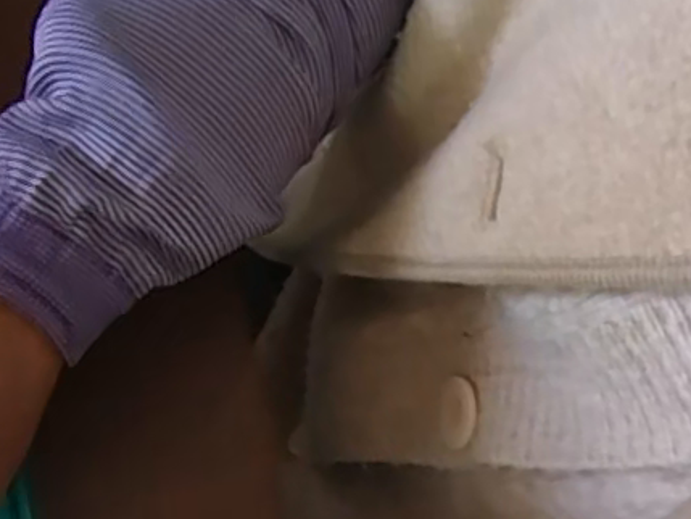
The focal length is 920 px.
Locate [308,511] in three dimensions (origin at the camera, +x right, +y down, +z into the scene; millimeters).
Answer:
(-17, 117, 415)

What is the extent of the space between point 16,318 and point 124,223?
1.73 inches

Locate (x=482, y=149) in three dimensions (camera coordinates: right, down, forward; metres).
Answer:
(0.037, -0.030, 0.271)

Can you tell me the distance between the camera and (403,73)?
0.344 meters

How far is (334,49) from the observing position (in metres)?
0.321

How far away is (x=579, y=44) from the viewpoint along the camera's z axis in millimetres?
243

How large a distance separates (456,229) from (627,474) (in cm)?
8.3

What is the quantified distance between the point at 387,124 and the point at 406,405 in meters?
0.108

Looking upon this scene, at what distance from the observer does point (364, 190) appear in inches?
15.51

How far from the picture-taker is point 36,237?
268 mm

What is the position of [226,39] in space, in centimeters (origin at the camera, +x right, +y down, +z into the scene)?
(-3.9, -6.8, 29.6)

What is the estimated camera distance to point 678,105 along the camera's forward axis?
0.734 feet

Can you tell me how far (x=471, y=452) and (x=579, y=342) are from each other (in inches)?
2.66

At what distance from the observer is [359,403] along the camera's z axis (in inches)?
14.14

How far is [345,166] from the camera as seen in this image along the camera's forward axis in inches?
16.26

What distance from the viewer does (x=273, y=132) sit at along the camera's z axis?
1.013ft
